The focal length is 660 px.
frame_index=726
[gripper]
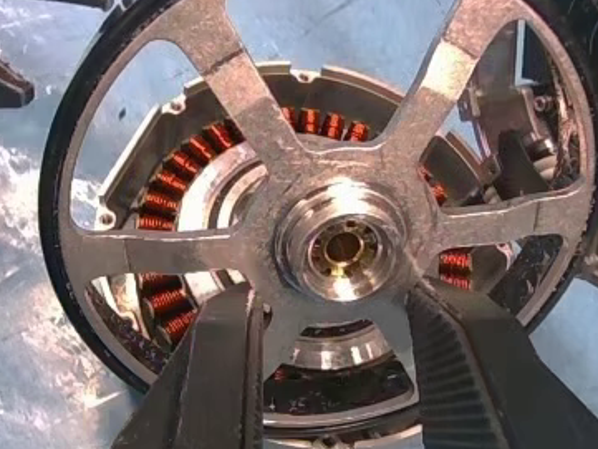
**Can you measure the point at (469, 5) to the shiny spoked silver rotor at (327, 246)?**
4 cm

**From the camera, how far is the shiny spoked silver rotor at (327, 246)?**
10 cm

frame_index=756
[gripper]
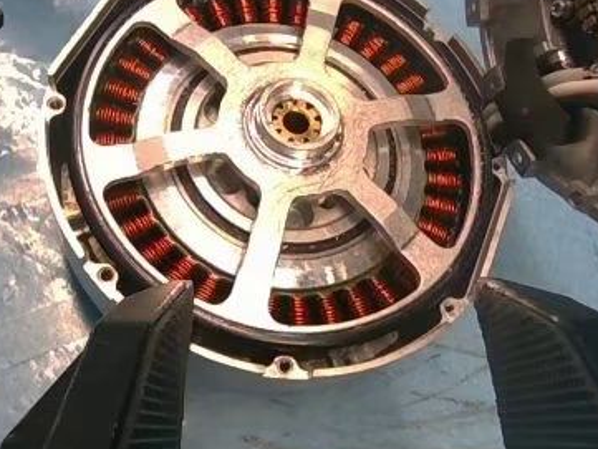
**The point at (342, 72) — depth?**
14 cm

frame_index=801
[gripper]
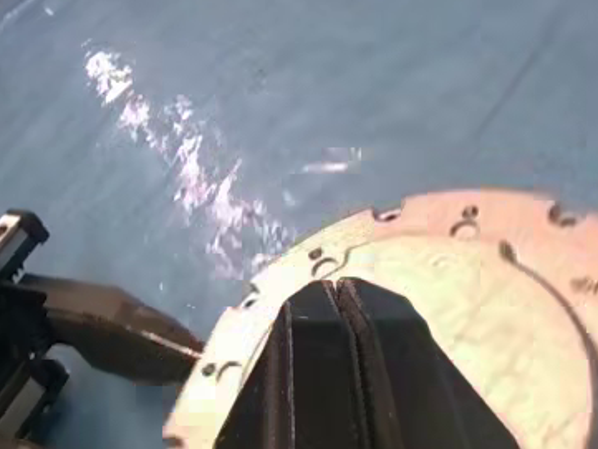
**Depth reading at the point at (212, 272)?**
21 cm

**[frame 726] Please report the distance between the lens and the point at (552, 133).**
12 cm

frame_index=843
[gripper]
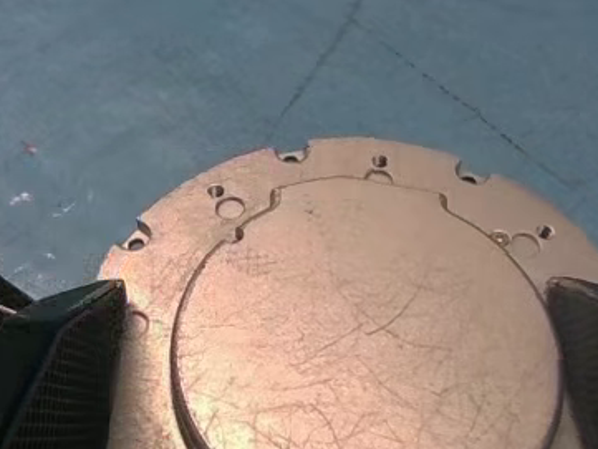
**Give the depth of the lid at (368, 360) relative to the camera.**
9 cm

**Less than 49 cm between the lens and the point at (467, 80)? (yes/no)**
yes

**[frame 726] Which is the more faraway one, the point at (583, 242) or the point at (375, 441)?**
the point at (375, 441)

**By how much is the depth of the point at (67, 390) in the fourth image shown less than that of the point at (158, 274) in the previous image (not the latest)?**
14 cm

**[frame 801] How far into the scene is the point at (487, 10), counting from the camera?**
24 cm

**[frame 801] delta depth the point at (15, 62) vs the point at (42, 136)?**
9 cm

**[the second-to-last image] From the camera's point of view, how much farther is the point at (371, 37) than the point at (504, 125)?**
6 cm

